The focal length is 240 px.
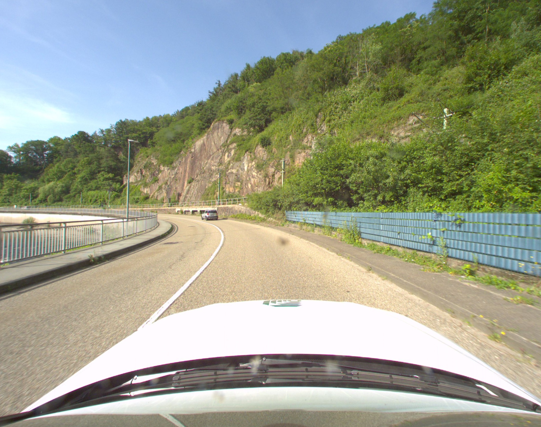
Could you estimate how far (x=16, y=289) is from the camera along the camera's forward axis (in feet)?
18.9

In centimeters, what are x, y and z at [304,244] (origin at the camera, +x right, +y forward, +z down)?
(152, 1045, 138)

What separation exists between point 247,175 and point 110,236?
38.8 metres

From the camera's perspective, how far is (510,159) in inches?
332

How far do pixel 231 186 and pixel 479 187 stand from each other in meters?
50.7

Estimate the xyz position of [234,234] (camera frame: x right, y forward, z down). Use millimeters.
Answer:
(-2485, 16370, 1433)

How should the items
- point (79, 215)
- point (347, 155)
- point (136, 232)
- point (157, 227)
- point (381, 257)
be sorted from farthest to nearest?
point (79, 215) > point (157, 227) > point (136, 232) > point (347, 155) > point (381, 257)

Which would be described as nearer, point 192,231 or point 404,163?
point 404,163

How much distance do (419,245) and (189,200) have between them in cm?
7215

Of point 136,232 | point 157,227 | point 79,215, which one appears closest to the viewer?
point 136,232

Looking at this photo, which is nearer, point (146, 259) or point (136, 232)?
point (146, 259)

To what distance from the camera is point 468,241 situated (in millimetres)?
5105

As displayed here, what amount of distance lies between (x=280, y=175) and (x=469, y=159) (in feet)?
106

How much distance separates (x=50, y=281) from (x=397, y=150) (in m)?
15.2

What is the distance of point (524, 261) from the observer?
428 centimetres

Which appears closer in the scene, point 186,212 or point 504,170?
point 504,170

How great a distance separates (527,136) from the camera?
8305 millimetres

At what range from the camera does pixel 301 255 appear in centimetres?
806

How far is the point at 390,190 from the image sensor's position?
39.1ft

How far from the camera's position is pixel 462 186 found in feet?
33.2

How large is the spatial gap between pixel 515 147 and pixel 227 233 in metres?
15.9

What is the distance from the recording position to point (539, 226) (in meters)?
3.63

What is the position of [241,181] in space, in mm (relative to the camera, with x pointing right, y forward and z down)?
(-6418, 53080, -7149)
